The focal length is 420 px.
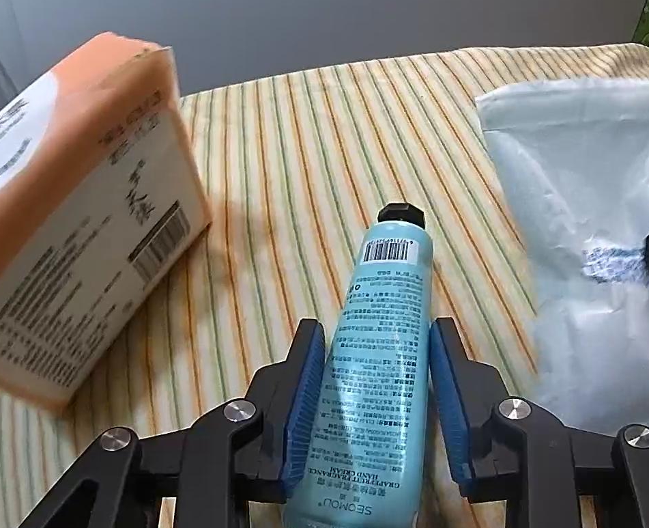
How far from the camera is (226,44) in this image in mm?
512

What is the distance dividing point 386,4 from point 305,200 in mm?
470

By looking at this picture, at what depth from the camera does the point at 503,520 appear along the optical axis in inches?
3.95

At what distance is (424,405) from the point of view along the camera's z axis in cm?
10.3

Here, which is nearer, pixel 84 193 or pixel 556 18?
pixel 84 193

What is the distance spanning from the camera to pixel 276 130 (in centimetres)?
19.8

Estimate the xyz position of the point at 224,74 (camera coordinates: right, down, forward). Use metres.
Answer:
(-0.151, -0.265, 0.549)

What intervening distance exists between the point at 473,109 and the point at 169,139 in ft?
0.501

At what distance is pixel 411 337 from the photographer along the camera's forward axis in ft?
0.373

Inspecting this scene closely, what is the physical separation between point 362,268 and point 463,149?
0.089 m

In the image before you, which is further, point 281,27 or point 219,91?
point 281,27

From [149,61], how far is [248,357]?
9.7 centimetres

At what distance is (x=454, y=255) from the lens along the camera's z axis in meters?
0.152

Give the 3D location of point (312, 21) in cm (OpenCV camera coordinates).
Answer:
(-2.4, -32.6, 50.4)

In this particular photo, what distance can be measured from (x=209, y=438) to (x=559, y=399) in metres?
0.097

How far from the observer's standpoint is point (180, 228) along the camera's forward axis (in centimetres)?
14.8

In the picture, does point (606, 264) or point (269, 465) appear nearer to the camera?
point (269, 465)

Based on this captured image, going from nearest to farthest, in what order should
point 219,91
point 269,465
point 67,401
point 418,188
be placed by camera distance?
point 269,465, point 67,401, point 418,188, point 219,91

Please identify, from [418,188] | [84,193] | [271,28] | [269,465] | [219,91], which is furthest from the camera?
[271,28]

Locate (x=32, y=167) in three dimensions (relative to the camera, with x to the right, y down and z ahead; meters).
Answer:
(-0.072, -0.020, 0.082)

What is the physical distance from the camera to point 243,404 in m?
0.085

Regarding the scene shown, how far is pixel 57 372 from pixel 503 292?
0.157 meters

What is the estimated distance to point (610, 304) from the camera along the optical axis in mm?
103
